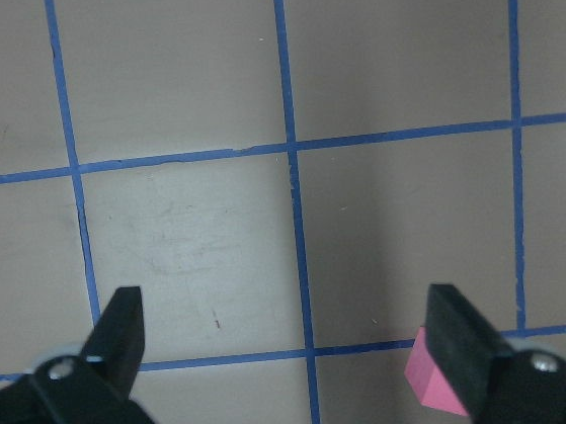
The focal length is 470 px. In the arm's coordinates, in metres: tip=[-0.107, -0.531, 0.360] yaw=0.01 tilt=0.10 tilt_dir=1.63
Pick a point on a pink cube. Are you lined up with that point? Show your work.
Pink cube: pixel (428, 376)
Where the gripper would land: (270, 178)
Offset right in the picture ≈ 0.160 m
Offset up in the picture ≈ -0.202 m
Picture right, in the arm's axes = (cos(yaw), sin(yaw)) = (cos(0.01), sin(0.01)) = (1.000, 0.010)
Picture up, in the arm's axes = (-sin(yaw), cos(yaw)) = (-0.010, 1.000)
Move = offset right * picture right + offset up * picture up = 0.160 * (1.000, 0.010) + (-0.202) * (-0.010, 1.000) = (0.162, -0.200) m
Goal = tip + move = (-0.107, -0.531) + (0.162, -0.200) = (0.055, -0.731) m
Length of the move = sqrt(0.162^2 + (-0.200)^2) = 0.257 m
Lined up (within 0.02 m)? 0.257 >= 0.02, so no
